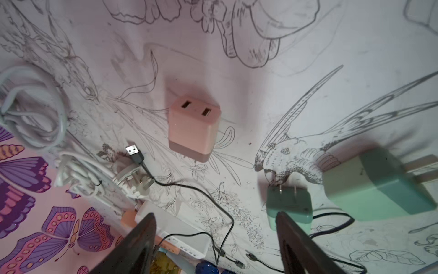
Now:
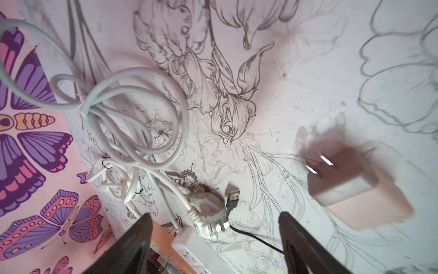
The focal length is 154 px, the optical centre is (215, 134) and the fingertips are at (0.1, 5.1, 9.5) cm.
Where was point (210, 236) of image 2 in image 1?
[133, 193]
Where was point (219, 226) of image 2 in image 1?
[139, 182]
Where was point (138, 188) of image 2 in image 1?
[94, 180]
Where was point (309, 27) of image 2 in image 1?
out of view
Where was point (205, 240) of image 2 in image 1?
[162, 208]
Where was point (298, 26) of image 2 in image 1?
out of view
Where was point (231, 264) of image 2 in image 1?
[190, 223]
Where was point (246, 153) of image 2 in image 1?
[111, 105]
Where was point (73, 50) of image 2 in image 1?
out of view
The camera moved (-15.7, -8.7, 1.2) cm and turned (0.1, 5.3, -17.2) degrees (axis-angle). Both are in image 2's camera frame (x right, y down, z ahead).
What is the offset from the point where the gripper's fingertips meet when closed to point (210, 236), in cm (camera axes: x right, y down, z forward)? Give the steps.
In image 1: (133, 193)
Lens distortion: small
Without the rotation = (133, 193) rotated by (-0.1, -5.3, 17.2) degrees = (99, 166)
Parallax in x = 99 − 210 = -111 px
Pixels from centre = 99 − 215 = -116 px
Depth = (focal length × move right − pixels from centre × move ahead) / parallax = (154 × (-15.7) − (-116) × 1.2) / (-111) = (-2417.8 − (-139.2)) / (-111) = -2278.6 / (-111) = 20.5 cm
Right of the camera ≈ -0.6 cm
Down from the camera ≈ 12.7 cm
From the fingertips = (right, down, depth) − fingertips = (-0.6, 12.7, 20.5) − (0.1, 5.1, 9.5) = (-0.7, 7.6, 11.0) cm
Would closing now pinch that exact spot? no
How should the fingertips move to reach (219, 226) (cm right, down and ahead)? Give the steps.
In image 1: (139, 182)
Lens distortion: small
Without the rotation = (139, 182) rotated by (-0.1, -5.3, 17.2) degrees = (109, 157)
Parallax in x = 109 − 219 = -110 px
Pixels from centre = 109 − 215 = -106 px
Depth = (focal length × move right − pixels from centre × move ahead) / parallax = (154 × (-15.7) − (-106) × 1.2) / (-110) = (-2417.8 − (-127.2)) / (-110) = -2290.6 / (-110) = 20.8 cm
Right of the camera ≈ 0.5 cm
Down from the camera ≈ 11.6 cm
From the fingertips = (right, down, depth) − fingertips = (0.5, 11.6, 20.8) − (0.1, 5.1, 9.5) = (0.4, 6.5, 11.3) cm
Would closing now pinch that exact spot? no
